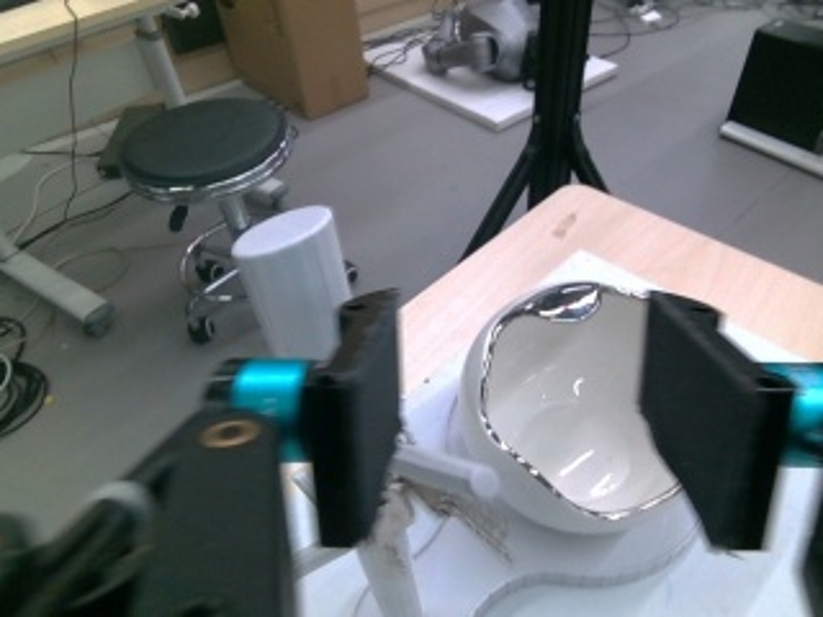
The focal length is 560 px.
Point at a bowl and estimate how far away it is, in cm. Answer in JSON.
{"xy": [554, 425], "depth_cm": 32.4}
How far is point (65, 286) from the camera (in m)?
1.317
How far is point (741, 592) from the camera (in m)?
0.299
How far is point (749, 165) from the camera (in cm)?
180.6
